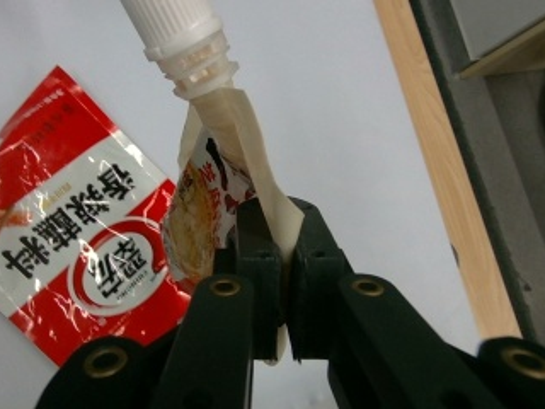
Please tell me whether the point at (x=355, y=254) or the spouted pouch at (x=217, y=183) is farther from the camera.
Farther: the point at (x=355, y=254)
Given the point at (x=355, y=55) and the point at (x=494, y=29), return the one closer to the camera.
It looks like the point at (x=355, y=55) is nearer.
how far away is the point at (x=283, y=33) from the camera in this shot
Looks like 40.3 cm.
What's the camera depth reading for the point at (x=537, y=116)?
Looks like 160.3 cm.
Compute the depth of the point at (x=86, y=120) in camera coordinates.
Roughly 28.6 cm.
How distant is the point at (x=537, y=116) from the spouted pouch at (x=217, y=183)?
About 187.8 cm apart.
